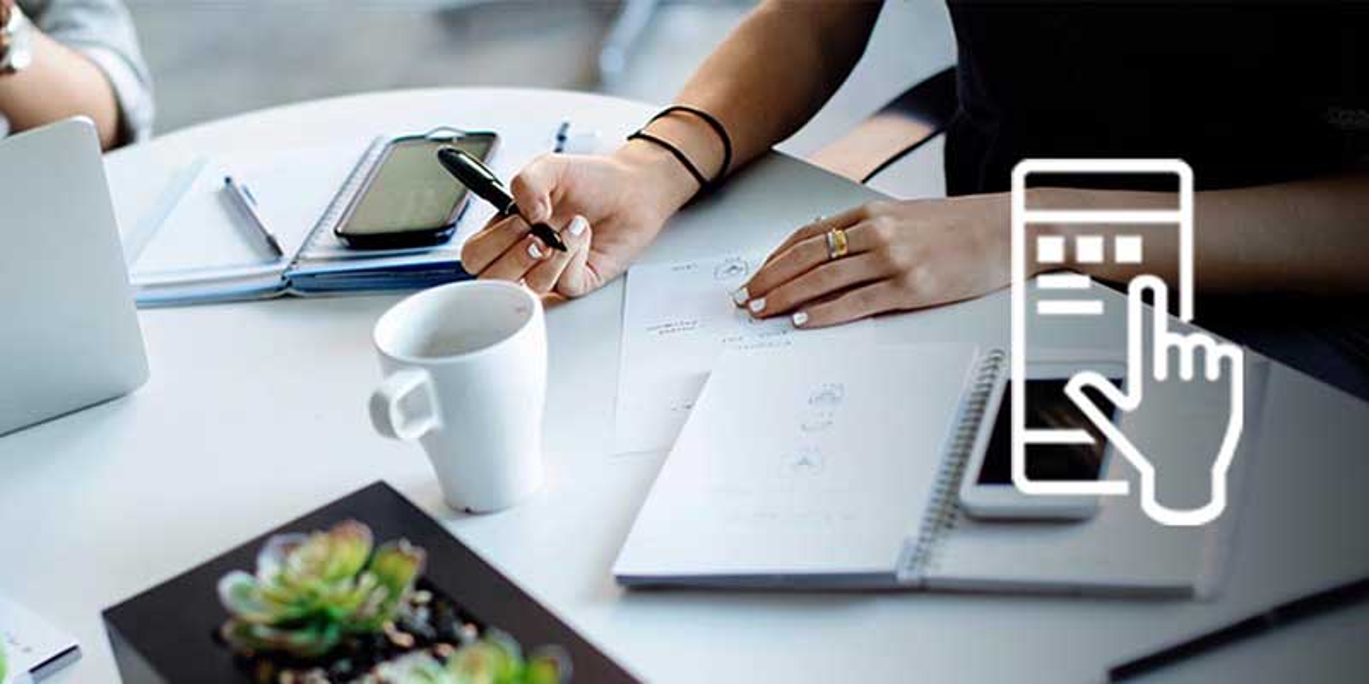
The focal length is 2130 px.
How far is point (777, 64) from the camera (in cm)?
148.5
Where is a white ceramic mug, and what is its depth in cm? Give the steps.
Pixel: (468, 389)
Opposite edges: (445, 286), (493, 510)
Span in the image = √((493 - 445)² + (510 - 286)²) = 229 px
True span ≈ 11.5 cm
Distance = focal length · true span / span in the image = 2130 · 11.5 / 229 = 107.0 cm
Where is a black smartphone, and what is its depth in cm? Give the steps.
Pixel: (411, 194)
Opposite edges: (351, 247), (490, 132)
Span in the image = √((490 - 351)² + (247 - 132)²) = 180 px
True span ≈ 11.6 cm
Distance = focal length · true span / span in the image = 2130 · 11.6 / 180 = 137.3 cm
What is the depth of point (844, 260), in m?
1.227
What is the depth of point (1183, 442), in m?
1.053
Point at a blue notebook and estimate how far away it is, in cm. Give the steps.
Pixel: (296, 216)
Opposite edges: (125, 236), (491, 212)
Span in the image = √((491 - 125)² + (236 - 212)²) = 367 px
True span ≈ 23.8 cm
Distance = focal length · true span / span in the image = 2130 · 23.8 / 367 = 138.1 cm
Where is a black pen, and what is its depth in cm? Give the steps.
Pixel: (491, 190)
Opposite edges: (440, 149), (565, 250)
Span in the image = √((565 - 440)² + (250 - 149)²) = 161 px
True span ≈ 9.7 cm
Distance = focal length · true span / span in the image = 2130 · 9.7 / 161 = 128.3 cm
